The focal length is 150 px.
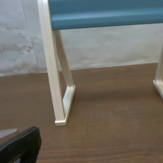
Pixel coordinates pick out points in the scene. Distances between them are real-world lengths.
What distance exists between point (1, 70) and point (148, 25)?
0.618 metres

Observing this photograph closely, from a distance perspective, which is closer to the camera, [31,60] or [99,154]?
[99,154]

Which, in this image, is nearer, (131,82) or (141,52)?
(131,82)

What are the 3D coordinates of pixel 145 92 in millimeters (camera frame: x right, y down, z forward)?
(196, 33, 428)

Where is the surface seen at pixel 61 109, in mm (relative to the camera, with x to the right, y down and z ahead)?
(-45, 65, 352)

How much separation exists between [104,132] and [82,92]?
0.182m

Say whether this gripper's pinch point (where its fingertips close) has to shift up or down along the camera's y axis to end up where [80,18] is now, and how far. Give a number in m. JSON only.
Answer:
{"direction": "up", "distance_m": 0.156}

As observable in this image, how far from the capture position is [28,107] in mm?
449

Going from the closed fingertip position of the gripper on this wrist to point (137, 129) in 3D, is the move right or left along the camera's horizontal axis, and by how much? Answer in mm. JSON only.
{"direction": "right", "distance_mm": 107}

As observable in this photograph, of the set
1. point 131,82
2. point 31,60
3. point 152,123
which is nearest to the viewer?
point 152,123

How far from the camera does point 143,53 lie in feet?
1.943

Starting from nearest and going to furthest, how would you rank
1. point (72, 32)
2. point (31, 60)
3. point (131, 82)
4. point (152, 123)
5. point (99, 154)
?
point (99, 154)
point (152, 123)
point (131, 82)
point (72, 32)
point (31, 60)

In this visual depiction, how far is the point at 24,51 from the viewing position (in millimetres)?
624

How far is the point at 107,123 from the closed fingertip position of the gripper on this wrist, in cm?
25.9

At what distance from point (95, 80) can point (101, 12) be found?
27.8 centimetres

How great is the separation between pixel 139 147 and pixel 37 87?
39.2cm

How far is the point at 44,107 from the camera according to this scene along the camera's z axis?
43.8cm

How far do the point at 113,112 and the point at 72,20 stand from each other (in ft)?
0.769

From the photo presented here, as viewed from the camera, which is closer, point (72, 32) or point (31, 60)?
point (72, 32)

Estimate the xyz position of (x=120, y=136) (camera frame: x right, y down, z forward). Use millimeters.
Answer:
(82, 117, 303)

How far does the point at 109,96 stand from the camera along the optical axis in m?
0.437

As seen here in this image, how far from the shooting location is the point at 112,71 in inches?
22.98

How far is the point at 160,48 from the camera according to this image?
0.578 meters

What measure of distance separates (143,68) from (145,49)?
0.266ft

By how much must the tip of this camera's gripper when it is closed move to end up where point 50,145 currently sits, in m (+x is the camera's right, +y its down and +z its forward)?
(-0.080, 0.100, 0.219)

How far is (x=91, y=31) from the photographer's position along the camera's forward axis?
57.5 centimetres

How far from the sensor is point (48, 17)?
302 mm
